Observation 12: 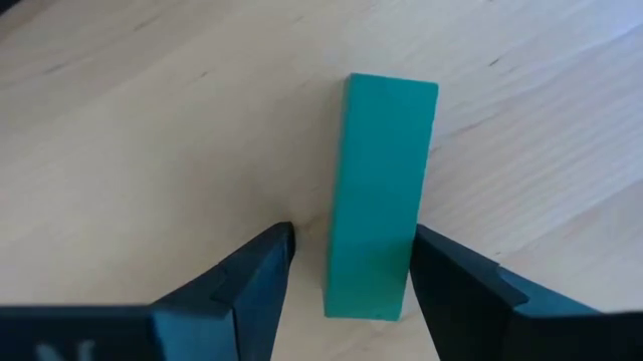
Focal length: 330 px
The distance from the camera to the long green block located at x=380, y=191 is 8.9 centimeters.
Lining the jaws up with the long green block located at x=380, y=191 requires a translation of 0.6 centimeters right and 2.1 centimeters up.
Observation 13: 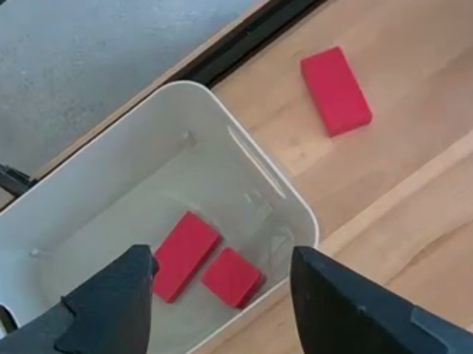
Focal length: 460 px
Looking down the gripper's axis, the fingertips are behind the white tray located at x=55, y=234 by 21.5 centimeters.
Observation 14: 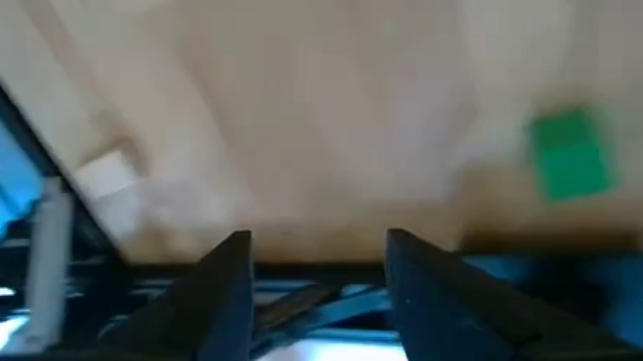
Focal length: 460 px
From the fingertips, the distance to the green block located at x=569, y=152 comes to 17.3 centimeters.
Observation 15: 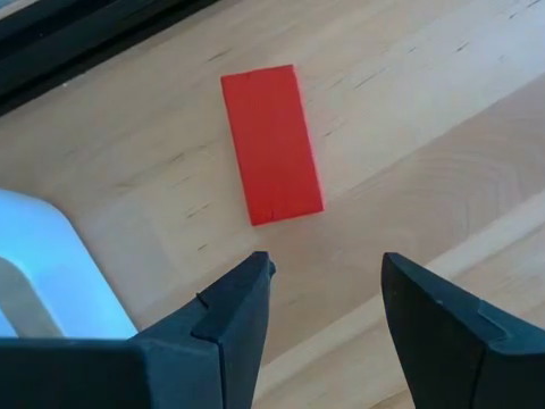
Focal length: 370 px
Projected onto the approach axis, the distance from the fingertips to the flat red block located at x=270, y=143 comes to 5.1 centimeters.
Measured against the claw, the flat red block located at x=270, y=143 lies left.
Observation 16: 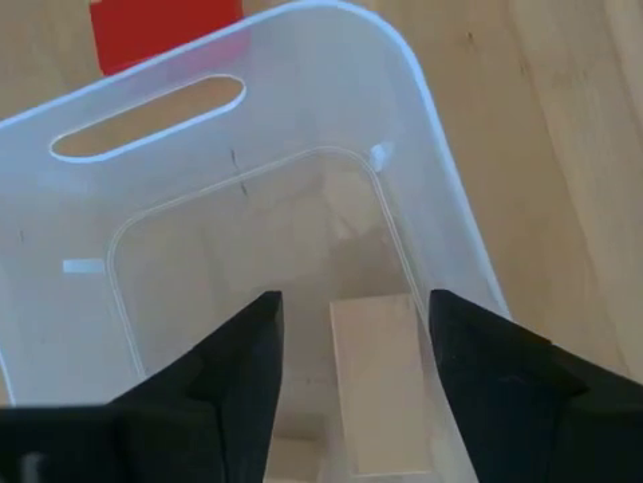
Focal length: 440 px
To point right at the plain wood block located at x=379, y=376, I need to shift 1.2 centimeters right and 4.5 centimeters down.
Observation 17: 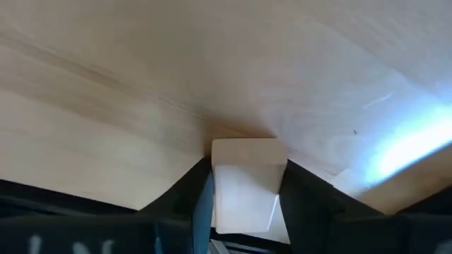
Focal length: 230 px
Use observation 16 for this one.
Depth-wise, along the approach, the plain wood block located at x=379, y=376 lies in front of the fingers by 3.2 centimeters.
